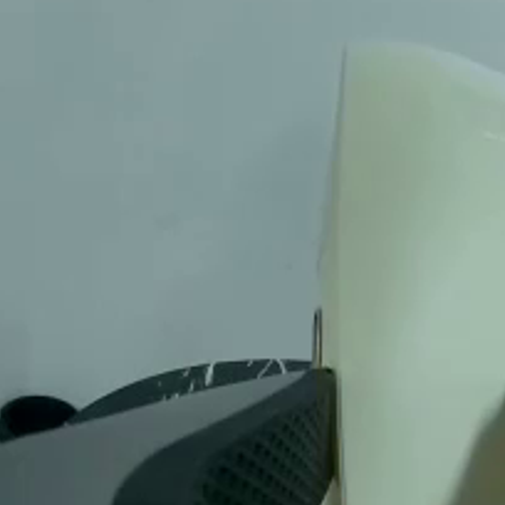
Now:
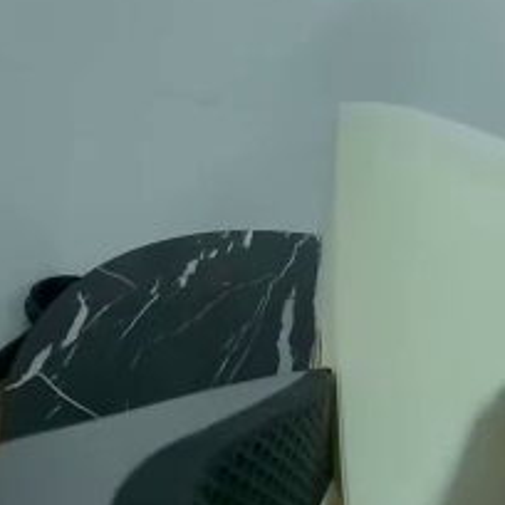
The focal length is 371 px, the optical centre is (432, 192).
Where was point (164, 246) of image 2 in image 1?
[126, 391]
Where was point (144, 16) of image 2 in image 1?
[99, 137]
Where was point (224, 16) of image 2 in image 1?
[176, 137]
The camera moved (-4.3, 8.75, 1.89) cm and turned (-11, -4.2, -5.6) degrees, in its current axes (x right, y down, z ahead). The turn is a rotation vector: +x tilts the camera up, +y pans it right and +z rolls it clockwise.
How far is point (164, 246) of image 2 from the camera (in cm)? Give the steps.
Same point in image 1: (126, 391)
Lens distortion: too large to triangulate
Estimated depth ≈ 48.4 cm
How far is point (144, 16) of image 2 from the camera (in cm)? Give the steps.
Same point in image 1: (99, 137)
Lens distortion: too large to triangulate
Estimated depth ≈ 82.1 cm
